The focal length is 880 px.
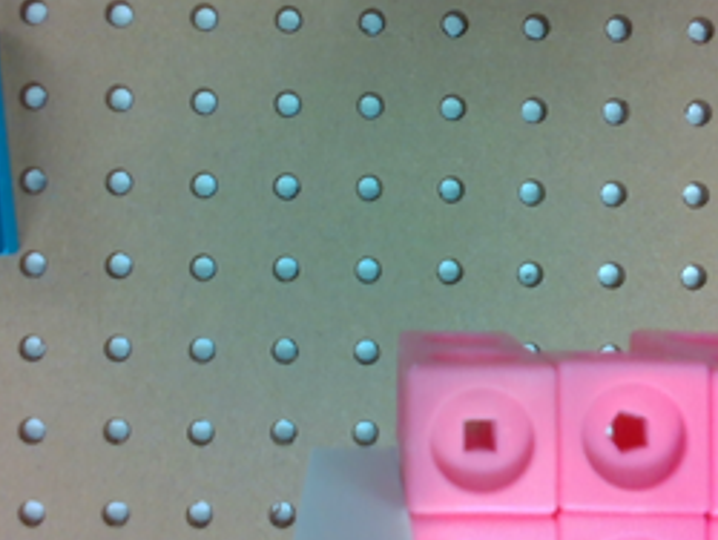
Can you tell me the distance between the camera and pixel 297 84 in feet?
0.858

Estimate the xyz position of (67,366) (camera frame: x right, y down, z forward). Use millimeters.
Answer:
(-86, 28, 264)

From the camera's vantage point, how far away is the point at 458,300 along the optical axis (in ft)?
0.873

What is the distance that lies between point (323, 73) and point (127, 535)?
0.489 ft

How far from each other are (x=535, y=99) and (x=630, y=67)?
0.030m

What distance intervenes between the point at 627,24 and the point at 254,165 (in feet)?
0.397

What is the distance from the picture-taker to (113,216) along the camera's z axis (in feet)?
0.861

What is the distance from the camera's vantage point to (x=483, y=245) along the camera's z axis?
0.871ft

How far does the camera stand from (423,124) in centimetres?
26.3

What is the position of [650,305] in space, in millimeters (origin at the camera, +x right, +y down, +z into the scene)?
(89, 11, 268)

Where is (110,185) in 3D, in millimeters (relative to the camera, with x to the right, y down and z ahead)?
(-74, -25, 264)

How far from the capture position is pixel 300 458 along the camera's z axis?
0.267 meters

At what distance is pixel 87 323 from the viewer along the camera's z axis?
0.264 metres

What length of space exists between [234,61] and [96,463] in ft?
0.412

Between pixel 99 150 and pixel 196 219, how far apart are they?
1.37 inches

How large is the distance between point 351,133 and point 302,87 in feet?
0.065

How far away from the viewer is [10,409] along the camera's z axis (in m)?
0.264

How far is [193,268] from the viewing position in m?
0.265
